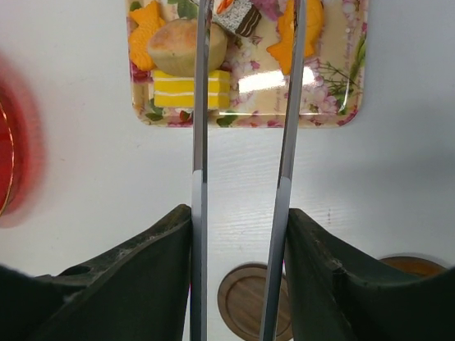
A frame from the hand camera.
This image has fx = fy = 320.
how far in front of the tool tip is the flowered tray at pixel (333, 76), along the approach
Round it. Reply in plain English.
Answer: The flowered tray at pixel (333, 76) lies ahead of the gripper tips, along the gripper axis, by 15 centimeters.
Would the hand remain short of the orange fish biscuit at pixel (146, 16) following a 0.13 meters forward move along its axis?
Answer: Yes
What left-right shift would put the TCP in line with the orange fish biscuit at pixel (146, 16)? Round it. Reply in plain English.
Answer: With respect to the gripper tips, the lateral displacement of the orange fish biscuit at pixel (146, 16) is 9 centimeters left.
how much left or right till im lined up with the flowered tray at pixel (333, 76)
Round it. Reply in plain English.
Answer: Laterally, the flowered tray at pixel (333, 76) lies away from the gripper tips by 8 centimeters right.
